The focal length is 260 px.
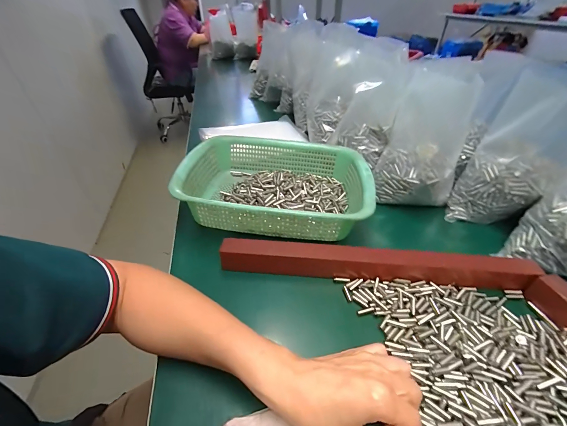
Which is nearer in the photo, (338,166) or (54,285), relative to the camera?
(54,285)

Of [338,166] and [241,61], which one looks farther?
[241,61]

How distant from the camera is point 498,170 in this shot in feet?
1.316

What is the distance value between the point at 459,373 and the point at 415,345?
0.044m

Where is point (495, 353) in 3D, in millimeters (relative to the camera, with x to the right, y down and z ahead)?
(219, 145, 272)

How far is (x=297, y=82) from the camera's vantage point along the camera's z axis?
0.743m

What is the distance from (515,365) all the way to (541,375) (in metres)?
0.023

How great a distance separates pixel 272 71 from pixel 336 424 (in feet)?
2.922

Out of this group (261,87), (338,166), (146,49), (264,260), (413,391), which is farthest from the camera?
(146,49)

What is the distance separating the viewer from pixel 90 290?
0.730 feet

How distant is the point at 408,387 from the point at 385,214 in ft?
1.026

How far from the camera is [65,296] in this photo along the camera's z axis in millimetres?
207

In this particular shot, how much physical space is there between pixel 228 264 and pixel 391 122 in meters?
0.382

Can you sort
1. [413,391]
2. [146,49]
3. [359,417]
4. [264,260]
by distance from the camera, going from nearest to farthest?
1. [359,417]
2. [413,391]
3. [264,260]
4. [146,49]

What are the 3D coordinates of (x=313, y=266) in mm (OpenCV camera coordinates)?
(39, 70, 343)

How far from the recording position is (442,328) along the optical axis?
11.60 inches

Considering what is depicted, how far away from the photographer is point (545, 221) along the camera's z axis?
348mm

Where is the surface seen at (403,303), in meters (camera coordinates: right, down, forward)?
(0.146, 0.111, 0.322)

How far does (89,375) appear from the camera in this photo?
44.8 cm

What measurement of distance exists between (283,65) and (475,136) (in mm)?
564

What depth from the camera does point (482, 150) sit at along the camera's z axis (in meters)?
0.434

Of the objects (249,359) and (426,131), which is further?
(426,131)

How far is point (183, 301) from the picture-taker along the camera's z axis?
0.269 meters
